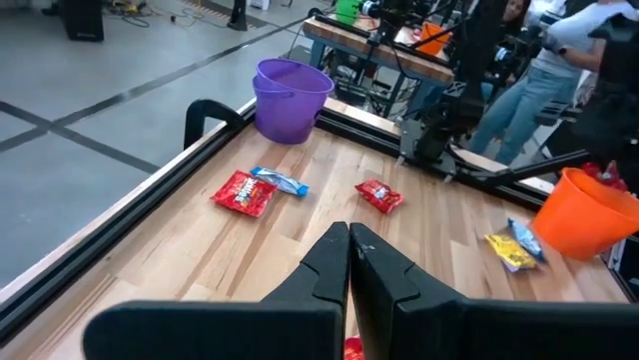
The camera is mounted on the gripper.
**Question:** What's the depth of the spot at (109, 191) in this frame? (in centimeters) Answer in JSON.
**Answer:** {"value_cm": 150.2}

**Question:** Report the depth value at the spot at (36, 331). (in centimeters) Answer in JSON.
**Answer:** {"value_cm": 26.9}

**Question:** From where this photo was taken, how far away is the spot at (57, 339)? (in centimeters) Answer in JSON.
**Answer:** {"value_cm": 26.9}

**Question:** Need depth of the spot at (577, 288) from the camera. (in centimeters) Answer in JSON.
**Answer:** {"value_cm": 52.2}

